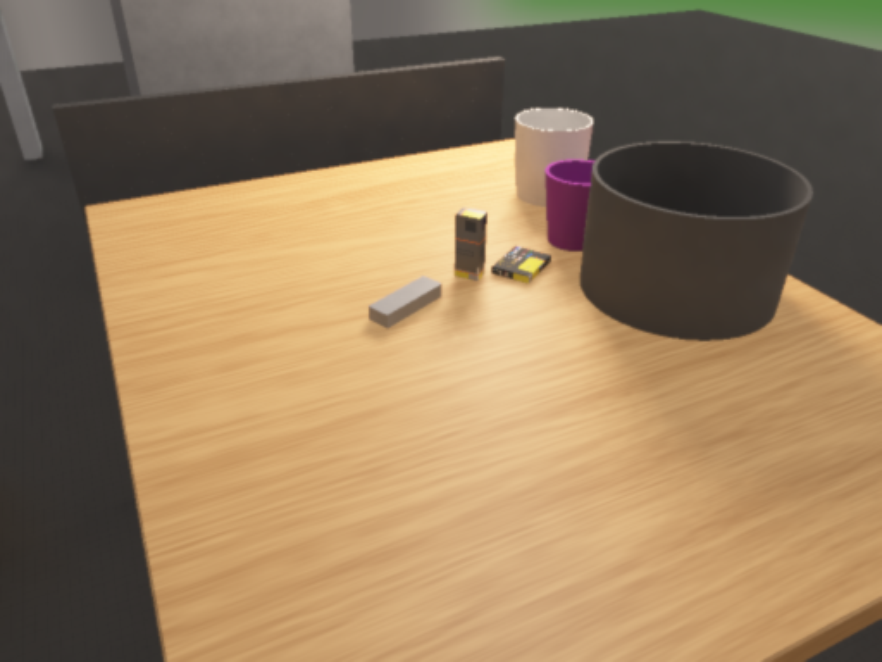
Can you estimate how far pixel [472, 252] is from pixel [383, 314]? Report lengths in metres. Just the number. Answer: 0.139
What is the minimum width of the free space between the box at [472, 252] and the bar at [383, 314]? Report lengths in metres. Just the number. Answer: 0.045
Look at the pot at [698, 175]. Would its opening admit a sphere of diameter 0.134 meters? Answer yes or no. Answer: yes
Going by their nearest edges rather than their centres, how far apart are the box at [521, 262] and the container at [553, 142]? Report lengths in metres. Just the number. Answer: 0.149
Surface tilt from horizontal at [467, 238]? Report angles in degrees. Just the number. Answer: 90
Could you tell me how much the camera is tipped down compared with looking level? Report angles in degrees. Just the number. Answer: 33
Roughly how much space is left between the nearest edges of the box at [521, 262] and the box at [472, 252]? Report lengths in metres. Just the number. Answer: 0.007
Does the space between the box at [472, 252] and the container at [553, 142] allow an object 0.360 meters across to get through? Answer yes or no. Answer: no
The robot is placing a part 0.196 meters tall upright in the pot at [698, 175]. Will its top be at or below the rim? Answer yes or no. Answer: no
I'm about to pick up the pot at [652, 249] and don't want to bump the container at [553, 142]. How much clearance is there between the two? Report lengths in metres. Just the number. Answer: 0.134
